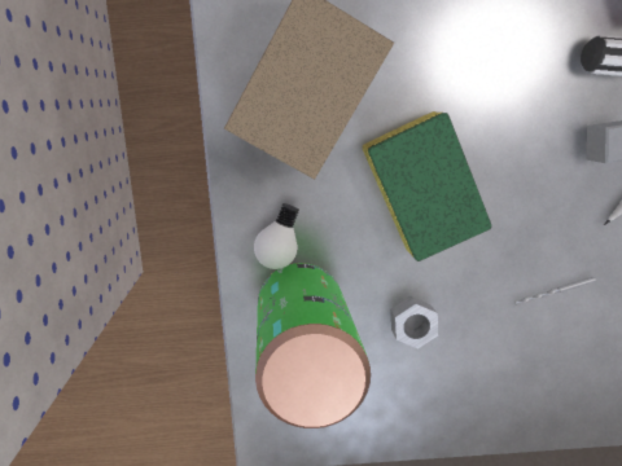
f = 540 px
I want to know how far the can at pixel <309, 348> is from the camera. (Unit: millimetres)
297mm
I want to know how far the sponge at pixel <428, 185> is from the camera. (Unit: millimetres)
376mm
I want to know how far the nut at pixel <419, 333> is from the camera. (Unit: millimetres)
425mm
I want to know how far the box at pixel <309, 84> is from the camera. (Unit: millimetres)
321mm
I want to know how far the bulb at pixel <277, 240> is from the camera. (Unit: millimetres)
377mm
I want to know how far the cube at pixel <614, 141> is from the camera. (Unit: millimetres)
384mm
